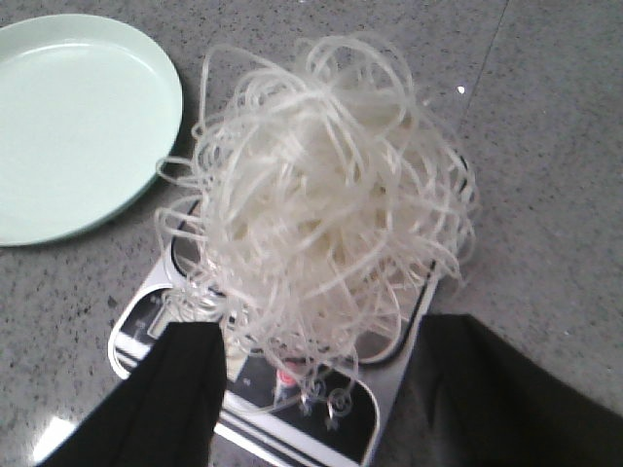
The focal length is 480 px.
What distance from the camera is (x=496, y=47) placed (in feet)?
1.239

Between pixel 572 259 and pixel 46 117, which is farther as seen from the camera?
pixel 46 117

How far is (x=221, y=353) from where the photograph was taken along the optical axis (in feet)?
0.357

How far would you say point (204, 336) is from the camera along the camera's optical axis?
10.2 cm

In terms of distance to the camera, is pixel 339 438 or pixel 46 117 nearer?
pixel 339 438

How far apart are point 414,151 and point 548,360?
0.148 metres

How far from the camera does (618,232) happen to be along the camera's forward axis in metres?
0.307

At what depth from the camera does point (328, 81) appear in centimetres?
21.8

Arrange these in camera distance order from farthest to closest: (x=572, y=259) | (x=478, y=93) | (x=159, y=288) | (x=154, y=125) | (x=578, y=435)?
1. (x=478, y=93)
2. (x=154, y=125)
3. (x=572, y=259)
4. (x=159, y=288)
5. (x=578, y=435)

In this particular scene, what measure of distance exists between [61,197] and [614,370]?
0.345 meters

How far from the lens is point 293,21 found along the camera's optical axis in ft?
1.273

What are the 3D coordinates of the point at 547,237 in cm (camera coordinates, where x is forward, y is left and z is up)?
(30.5, -15.1, -1.0)

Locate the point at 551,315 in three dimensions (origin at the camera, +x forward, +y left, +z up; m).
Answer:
(0.283, -0.142, -0.055)

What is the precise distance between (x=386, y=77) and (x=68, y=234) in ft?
0.801

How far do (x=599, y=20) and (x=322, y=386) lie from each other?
0.367 meters

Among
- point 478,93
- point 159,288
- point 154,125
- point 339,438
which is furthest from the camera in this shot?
point 478,93

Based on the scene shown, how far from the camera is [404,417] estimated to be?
0.257 meters

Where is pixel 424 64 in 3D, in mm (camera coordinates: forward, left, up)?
(369, -89, 121)

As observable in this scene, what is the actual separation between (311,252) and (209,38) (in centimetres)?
24.7

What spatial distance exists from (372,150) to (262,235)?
5.7 cm

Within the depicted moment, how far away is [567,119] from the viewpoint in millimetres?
346

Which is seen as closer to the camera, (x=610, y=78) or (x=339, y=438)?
(x=339, y=438)

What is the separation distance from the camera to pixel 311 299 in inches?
8.57
